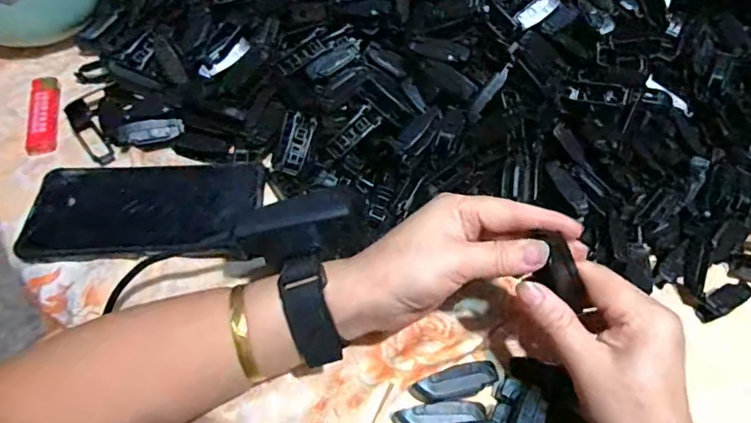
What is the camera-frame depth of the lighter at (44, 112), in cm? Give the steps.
Edges: (47, 77), (40, 155)
Real span across the line of sight ≈ 6.5 cm
Span in pixels = sqrt((47 - 40)^2 + (155 - 77)^2) = 78 px
Focal length ≈ 510 px
Depth = focal length * real span / span in pixels = 510 * 6.5 / 78 = 42.5 cm
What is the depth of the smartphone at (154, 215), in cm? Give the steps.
Edges: (28, 212), (262, 205)
Real span across the line of sight ≈ 17.4 cm
Span in pixels = sqrt((262 - 28)^2 + (212 - 205)^2) = 234 px
Depth = focal length * real span / span in pixels = 510 * 17.4 / 234 = 37.9 cm
